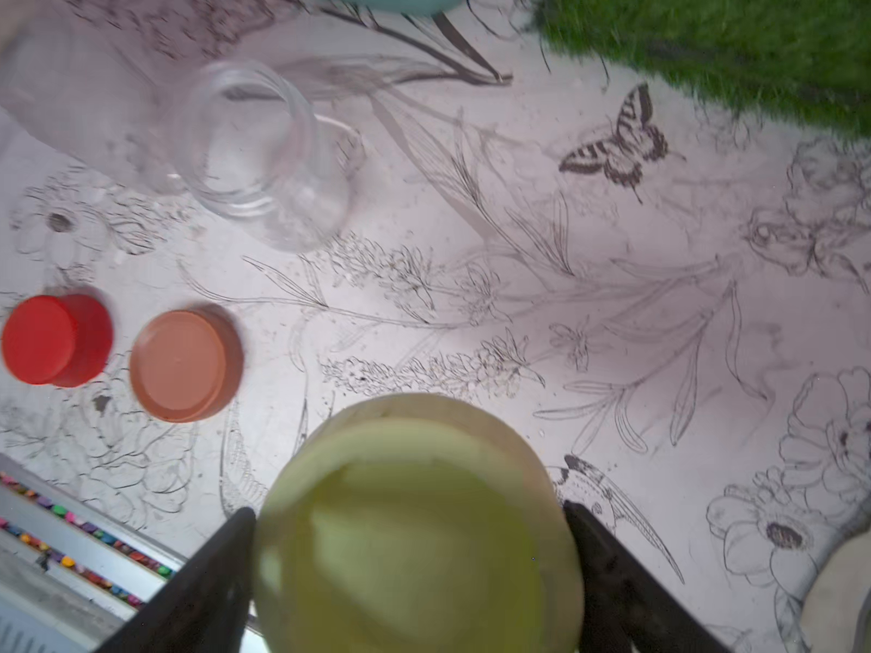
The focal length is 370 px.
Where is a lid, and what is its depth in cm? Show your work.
Pixel: (38, 336)
Edges: (8, 369), (67, 310)
Span in the image = sqrt((67 - 8)^2 + (369 - 310)^2) = 83 px
Actual span ≈ 6.3 cm
Distance from the camera = focal length * actual span / span in the image = 370 * 6.3 / 83 = 28.1 cm
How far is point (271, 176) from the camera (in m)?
0.202
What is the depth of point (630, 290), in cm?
27.5
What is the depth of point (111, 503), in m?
0.298
